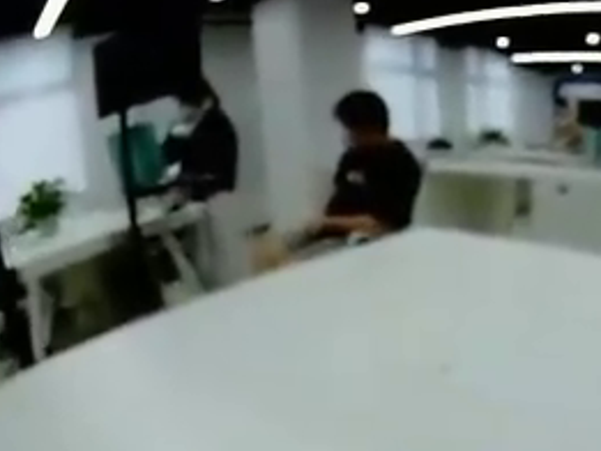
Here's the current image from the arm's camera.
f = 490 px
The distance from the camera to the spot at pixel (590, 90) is 15.9ft.
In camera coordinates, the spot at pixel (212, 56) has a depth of 15.0ft.
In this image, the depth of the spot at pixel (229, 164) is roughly 8.6ft.
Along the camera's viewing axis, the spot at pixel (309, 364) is 1.7ft out.
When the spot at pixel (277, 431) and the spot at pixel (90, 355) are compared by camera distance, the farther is the spot at pixel (90, 355).
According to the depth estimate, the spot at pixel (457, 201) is 11.8ft from the camera.
